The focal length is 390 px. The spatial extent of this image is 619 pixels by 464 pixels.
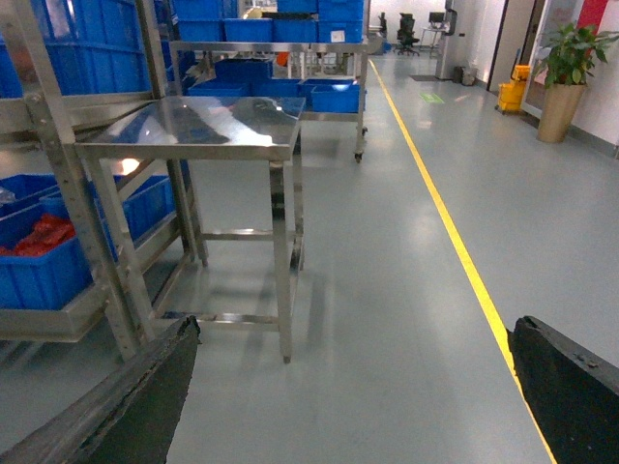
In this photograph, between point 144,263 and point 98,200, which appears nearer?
point 98,200

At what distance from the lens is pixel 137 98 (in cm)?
141.1

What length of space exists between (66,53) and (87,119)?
28.4cm

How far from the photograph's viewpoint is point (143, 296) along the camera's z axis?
1.25 m

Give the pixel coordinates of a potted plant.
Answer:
(566, 68)

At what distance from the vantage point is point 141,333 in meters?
1.35

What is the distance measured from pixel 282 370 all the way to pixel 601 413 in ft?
4.44

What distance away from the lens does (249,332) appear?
4.945 ft

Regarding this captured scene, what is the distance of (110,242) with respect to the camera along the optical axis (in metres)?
1.20

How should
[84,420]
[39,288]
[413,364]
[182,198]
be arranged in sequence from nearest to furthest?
[84,420], [39,288], [413,364], [182,198]

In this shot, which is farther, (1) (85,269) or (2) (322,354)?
(2) (322,354)

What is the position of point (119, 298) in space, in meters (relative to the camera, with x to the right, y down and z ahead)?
(-0.611, 0.179, 1.206)

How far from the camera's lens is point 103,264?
3.651 ft

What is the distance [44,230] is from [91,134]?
1.798ft

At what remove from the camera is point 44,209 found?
1.45 metres

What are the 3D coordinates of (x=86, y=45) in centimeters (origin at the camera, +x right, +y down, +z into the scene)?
(-68.3, -58.2, 115.3)

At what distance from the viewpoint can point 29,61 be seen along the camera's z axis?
824 millimetres

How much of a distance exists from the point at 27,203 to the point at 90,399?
1.83 meters
